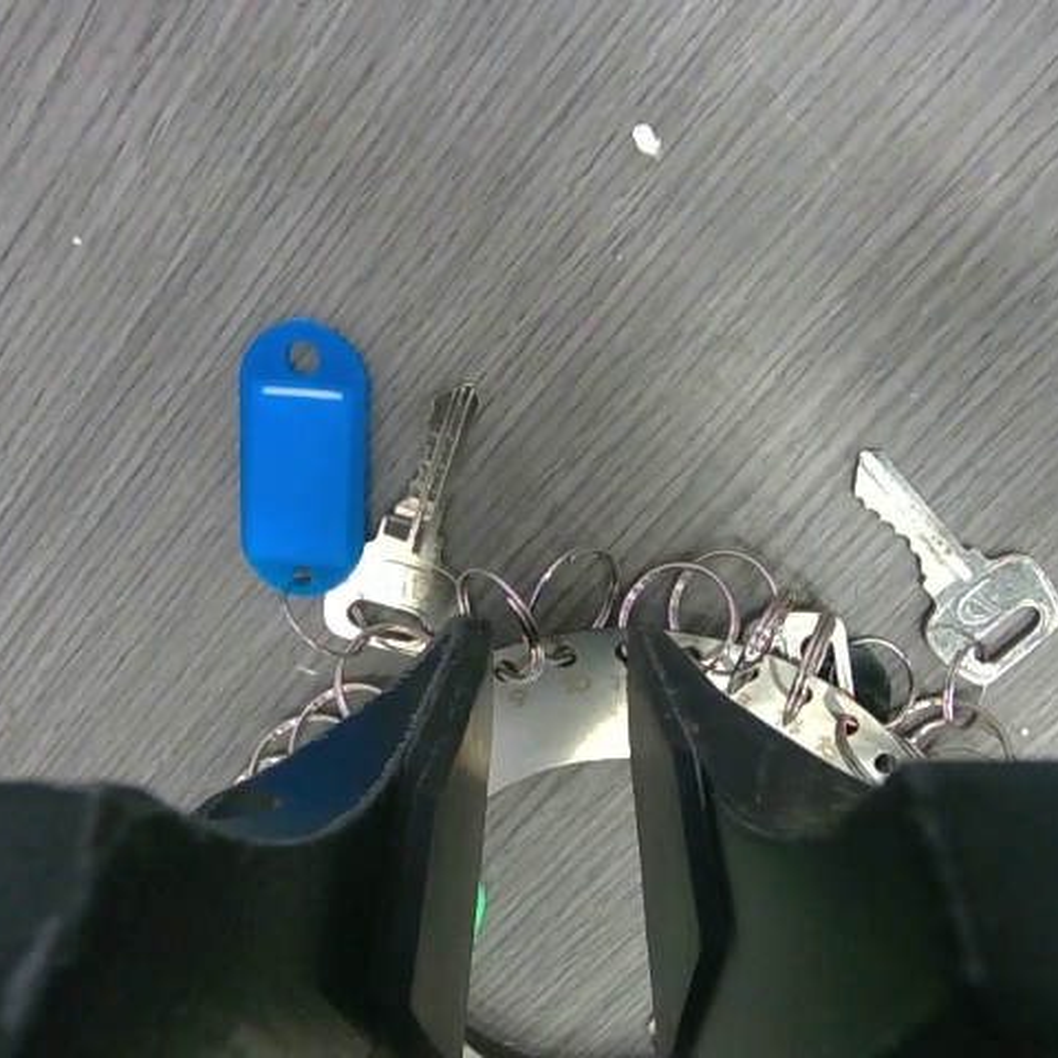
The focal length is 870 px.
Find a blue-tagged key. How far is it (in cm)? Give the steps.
Pixel: (303, 380)
Opposite edges: (304, 320), (304, 594)
Apparent span = 594 - 320 = 274 px
True span ≈ 4.8 cm
Distance from the camera = focal length · true span / apparent span = 870 · 4.8 / 274 = 15.2 cm
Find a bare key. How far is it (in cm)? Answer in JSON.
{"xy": [984, 596], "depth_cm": 16.2}
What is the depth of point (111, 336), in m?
0.148
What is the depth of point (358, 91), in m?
0.136
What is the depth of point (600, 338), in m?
0.148
